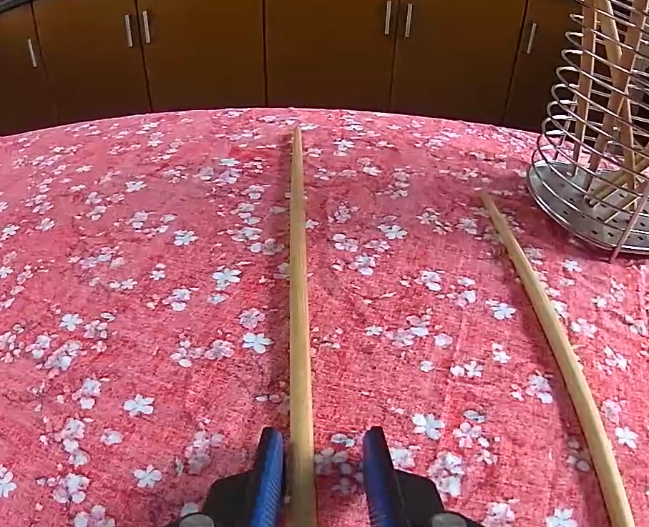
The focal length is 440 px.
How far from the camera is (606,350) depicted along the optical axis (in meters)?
0.16

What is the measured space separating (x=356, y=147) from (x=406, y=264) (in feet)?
0.36

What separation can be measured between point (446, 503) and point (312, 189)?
0.547 ft

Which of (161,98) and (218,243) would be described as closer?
(218,243)

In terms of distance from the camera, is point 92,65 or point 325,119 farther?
point 92,65

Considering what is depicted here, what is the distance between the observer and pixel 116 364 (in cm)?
14.5

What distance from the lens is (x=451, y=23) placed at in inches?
44.64

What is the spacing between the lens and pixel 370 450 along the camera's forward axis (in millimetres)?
102

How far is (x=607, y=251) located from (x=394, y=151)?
0.456 ft

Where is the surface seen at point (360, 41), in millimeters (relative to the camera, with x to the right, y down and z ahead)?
(106, -665, 1190)

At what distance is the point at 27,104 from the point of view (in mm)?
1257

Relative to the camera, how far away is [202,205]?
0.717 feet

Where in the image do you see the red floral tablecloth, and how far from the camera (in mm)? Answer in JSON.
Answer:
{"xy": [39, 332], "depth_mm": 154}

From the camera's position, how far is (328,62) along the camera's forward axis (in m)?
1.24

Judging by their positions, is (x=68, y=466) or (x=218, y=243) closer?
(x=68, y=466)

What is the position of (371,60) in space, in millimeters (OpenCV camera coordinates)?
(137, -619, 1232)

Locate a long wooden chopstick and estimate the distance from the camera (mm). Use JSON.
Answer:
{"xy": [298, 325], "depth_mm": 158}

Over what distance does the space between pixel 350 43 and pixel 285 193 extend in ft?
3.79

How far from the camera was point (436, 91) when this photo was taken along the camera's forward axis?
129.1 centimetres
